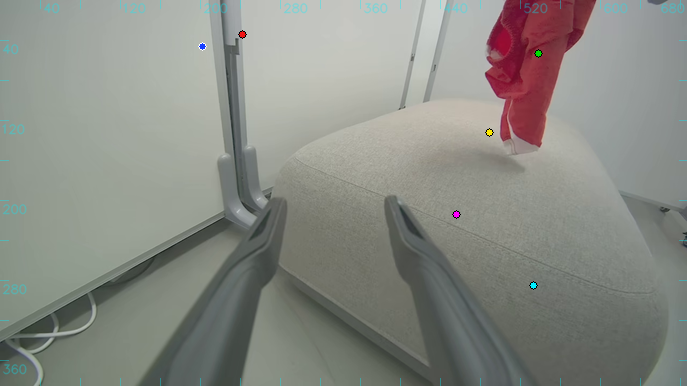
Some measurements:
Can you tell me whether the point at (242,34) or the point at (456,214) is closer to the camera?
the point at (456,214)
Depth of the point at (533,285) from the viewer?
27 cm
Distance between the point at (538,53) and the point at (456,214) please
23 cm
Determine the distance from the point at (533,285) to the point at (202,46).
67 cm
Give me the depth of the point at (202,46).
52 cm
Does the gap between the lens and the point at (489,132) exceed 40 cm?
yes
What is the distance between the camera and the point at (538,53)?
32 cm
